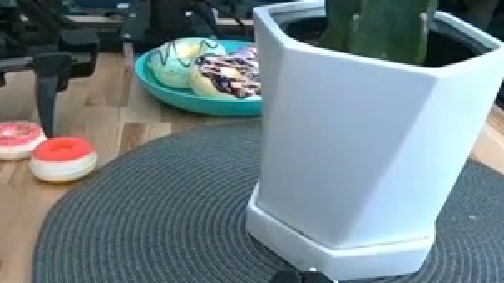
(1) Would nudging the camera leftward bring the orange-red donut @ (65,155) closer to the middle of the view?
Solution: yes
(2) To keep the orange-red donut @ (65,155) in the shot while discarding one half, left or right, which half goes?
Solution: right
